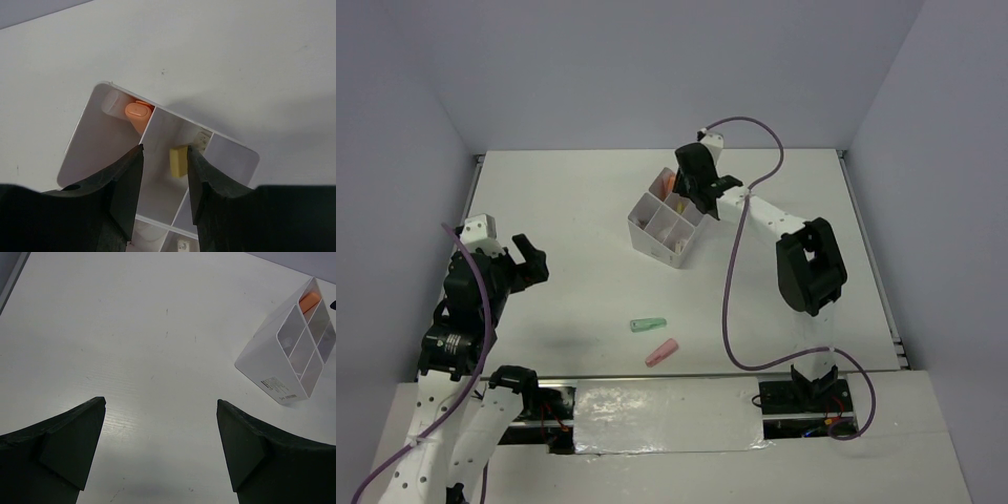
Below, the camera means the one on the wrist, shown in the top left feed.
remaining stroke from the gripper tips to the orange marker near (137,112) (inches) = 1.5
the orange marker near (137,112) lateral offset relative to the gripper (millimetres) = left by 24
